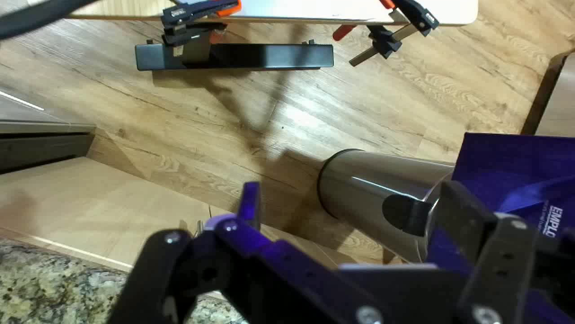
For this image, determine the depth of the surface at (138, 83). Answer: Depth: 1130 millimeters.
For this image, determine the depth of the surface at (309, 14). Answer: Depth: 500 millimeters.
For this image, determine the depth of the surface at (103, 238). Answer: Depth: 519 millimeters.
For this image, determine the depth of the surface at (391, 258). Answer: Depth: 1488 millimeters.
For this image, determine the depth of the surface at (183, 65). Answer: Depth: 1088 millimeters.
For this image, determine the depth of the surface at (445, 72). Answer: Depth: 1478 millimeters.
